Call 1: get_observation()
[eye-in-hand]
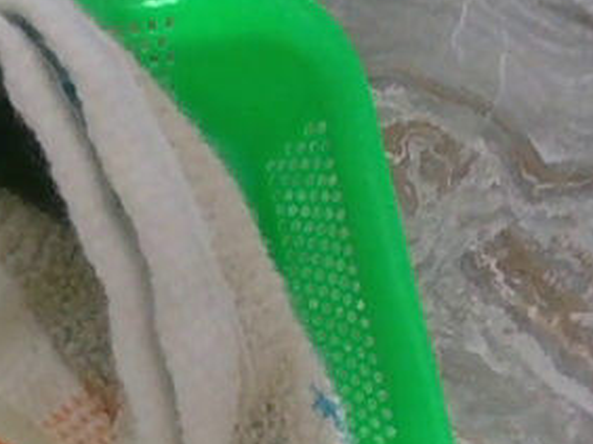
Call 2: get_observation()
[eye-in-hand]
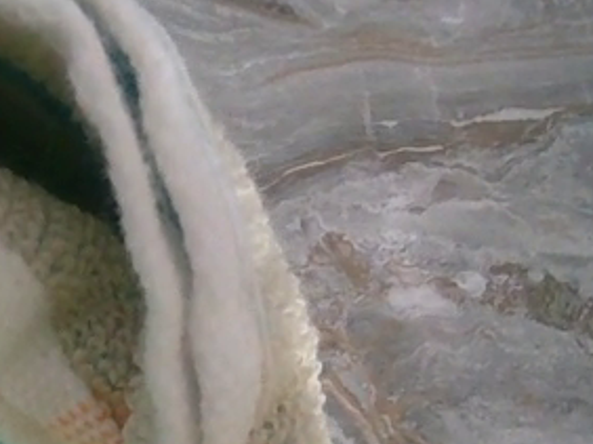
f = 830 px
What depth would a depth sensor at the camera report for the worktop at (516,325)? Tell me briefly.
That's 42.0 cm.

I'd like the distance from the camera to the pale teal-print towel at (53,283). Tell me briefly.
Depth: 7.0 cm.

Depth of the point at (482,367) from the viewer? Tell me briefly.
40.7 cm, roughly.

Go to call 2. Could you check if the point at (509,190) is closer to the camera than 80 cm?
Yes

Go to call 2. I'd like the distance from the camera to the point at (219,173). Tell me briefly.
About 6.5 cm from the camera.

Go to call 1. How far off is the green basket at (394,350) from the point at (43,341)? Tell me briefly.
24.9 cm

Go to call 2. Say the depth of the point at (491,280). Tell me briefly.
41.9 cm, roughly.

